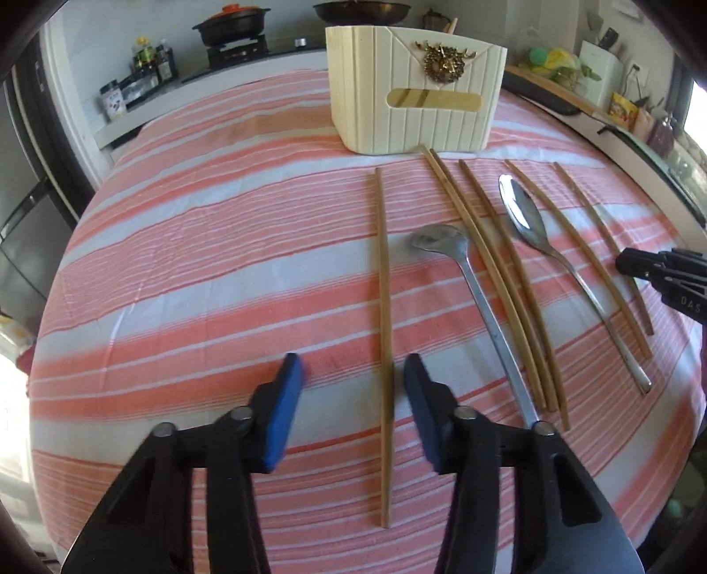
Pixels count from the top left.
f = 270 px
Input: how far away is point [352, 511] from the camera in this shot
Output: Approx. 8.7 centimetres
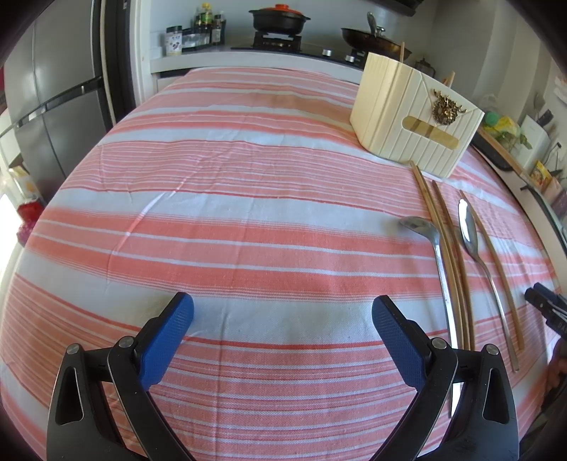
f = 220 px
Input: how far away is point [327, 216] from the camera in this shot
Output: Approx. 16.4 centimetres
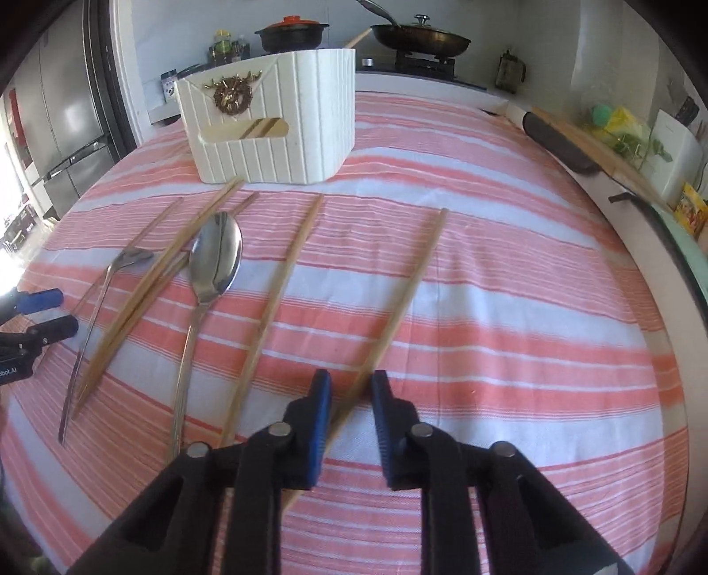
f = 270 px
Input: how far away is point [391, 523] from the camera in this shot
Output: Approx. 8.7 centimetres
